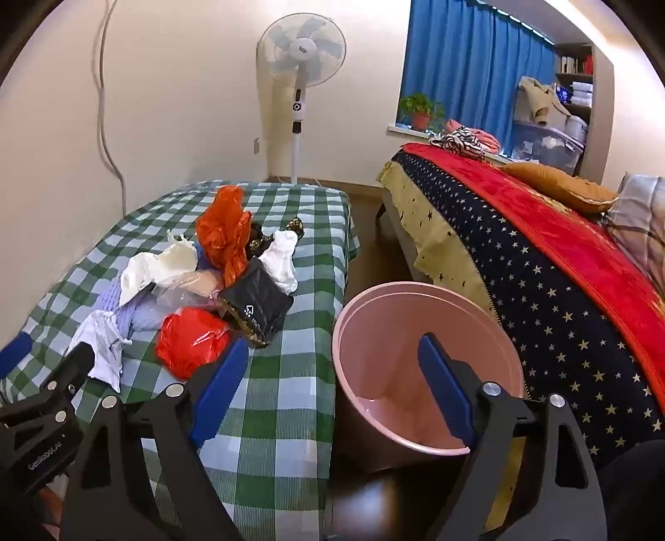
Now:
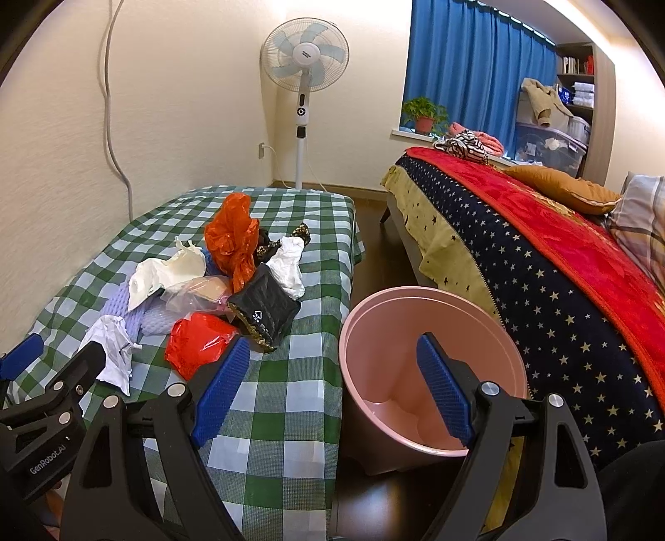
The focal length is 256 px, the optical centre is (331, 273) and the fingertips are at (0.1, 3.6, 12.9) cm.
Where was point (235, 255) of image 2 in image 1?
[226, 249]
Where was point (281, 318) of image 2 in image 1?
[273, 313]
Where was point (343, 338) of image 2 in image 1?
[336, 333]
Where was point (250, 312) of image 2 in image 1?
[242, 306]
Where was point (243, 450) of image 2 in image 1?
[234, 449]
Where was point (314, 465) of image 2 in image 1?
[306, 464]
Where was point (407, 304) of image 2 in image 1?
[401, 299]
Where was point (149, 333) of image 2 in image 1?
[140, 329]
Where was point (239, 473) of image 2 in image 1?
[229, 472]
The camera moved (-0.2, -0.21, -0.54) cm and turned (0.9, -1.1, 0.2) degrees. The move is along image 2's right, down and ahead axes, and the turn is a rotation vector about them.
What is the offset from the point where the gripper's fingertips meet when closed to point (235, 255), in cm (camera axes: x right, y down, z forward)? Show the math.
Same point in image 1: (226, 249)
Lens distortion: small
With the camera's turn undone = (226, 249) rotated by (-0.9, 1.1, -0.2) degrees = (232, 254)
Shift in x = 232 − 235 = -3 px, too small to triangulate
Estimated depth ≈ 28.0 cm
Right of the camera ≈ -11.2 cm
Down from the camera ≈ -2.1 cm
From the fingertips = (right, down, depth) − fingertips = (-11.2, -2.1, 28.0) − (0.1, 3.6, 12.9) = (-11.3, -5.7, 15.1) cm
Between the fingers? no
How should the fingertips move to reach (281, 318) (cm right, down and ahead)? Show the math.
Same point in image 1: (273, 313)
Lens distortion: small
With the camera's turn undone = (273, 313) rotated by (-0.9, 1.1, -0.2) degrees = (278, 317)
Shift in x = 278 − 281 = -3 px, too small to triangulate
Estimated depth ≈ 27.5 cm
Right of the camera ≈ -5.6 cm
Down from the camera ≈ 5.0 cm
From the fingertips = (right, down, depth) − fingertips = (-5.6, 5.0, 27.5) − (0.1, 3.6, 12.9) = (-5.7, 1.4, 14.6) cm
Between the fingers? no
